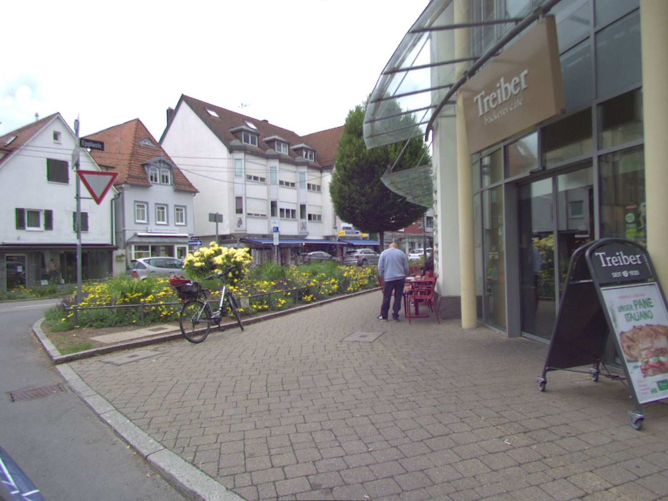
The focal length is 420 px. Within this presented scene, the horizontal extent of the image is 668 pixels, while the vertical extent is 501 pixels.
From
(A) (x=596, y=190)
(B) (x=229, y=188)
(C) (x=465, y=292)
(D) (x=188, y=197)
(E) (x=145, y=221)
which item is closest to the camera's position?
(A) (x=596, y=190)

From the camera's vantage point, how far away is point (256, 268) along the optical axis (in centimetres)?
1335

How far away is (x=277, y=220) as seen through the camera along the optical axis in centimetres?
3732

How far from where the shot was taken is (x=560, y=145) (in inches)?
226

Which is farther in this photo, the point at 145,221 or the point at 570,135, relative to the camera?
the point at 145,221

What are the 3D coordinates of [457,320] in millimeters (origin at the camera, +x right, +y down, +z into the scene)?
(2355, 1310, 8009)

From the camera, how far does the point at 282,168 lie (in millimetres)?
38986

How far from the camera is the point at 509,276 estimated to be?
7.11 meters

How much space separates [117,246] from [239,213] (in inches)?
512

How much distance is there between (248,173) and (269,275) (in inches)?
1000

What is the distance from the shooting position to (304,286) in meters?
11.6

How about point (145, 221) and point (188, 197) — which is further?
point (188, 197)

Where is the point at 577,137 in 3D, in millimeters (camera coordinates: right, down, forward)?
(3166, -1426, 5465)

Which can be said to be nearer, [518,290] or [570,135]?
[570,135]

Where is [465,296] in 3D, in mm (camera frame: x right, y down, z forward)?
(2501, 846, 7988)

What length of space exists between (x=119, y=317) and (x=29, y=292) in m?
19.2

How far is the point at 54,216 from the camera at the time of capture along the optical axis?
78.7 ft

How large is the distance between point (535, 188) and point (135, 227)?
89.6ft

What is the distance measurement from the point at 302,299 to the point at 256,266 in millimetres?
2489

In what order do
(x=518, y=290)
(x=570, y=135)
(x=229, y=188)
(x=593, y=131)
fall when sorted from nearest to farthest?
(x=593, y=131) → (x=570, y=135) → (x=518, y=290) → (x=229, y=188)

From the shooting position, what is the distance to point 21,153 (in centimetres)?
2274

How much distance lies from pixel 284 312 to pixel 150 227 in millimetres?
22559

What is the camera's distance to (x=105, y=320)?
27.2 feet
